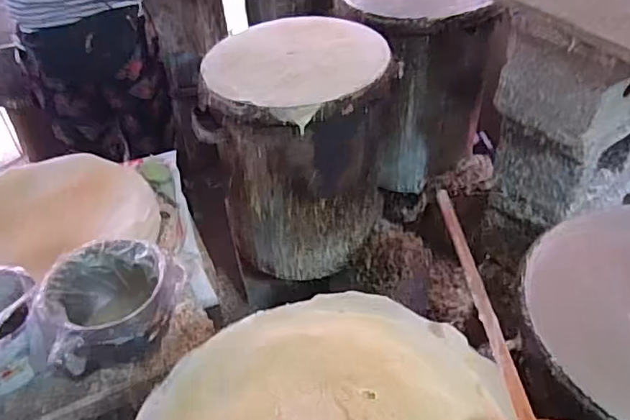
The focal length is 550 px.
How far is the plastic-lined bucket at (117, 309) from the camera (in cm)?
69.0
